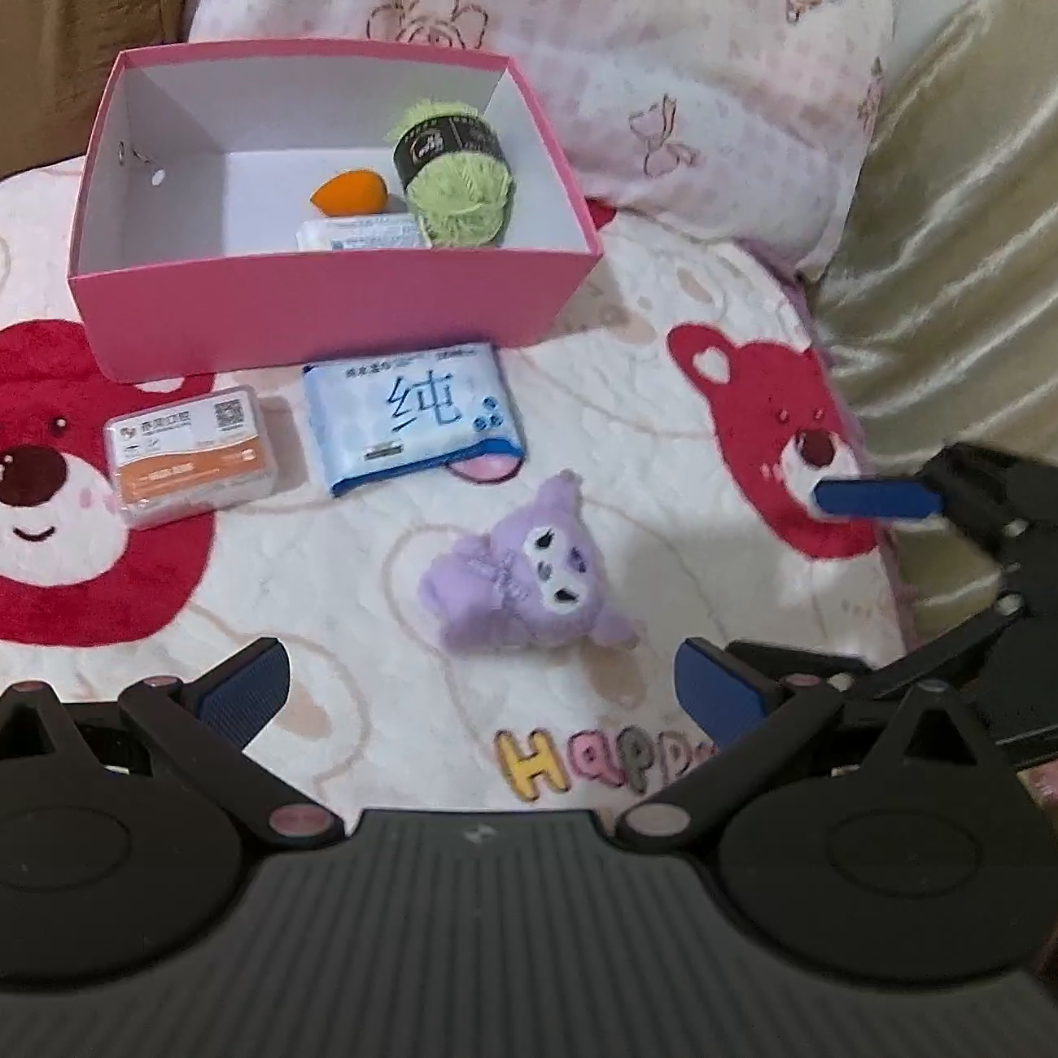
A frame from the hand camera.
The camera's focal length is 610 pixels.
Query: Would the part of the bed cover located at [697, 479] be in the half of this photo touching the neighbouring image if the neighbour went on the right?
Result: yes
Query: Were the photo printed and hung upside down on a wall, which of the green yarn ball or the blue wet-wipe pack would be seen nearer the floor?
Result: the green yarn ball
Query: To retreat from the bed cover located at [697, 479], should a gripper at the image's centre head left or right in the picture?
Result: left
